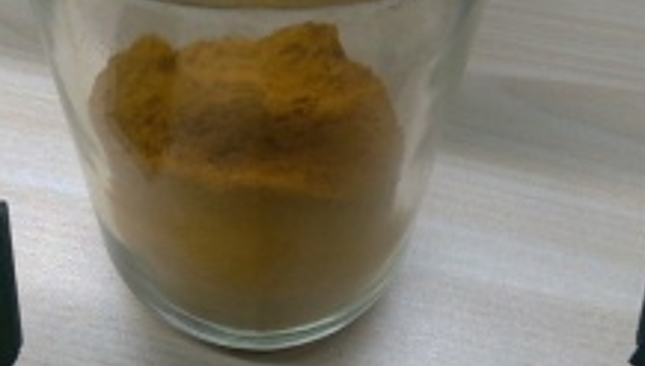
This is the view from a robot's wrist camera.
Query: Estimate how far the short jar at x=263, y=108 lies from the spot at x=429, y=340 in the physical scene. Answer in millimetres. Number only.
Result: 76
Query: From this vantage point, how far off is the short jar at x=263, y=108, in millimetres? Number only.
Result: 68
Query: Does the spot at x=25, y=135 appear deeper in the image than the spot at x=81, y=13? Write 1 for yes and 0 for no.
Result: 1
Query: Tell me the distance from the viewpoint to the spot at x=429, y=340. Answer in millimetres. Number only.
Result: 128
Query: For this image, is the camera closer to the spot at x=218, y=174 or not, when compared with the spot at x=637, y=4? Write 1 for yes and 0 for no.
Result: 1
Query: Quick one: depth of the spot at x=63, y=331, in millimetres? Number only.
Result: 122
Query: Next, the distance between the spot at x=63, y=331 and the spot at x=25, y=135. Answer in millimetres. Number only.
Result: 56
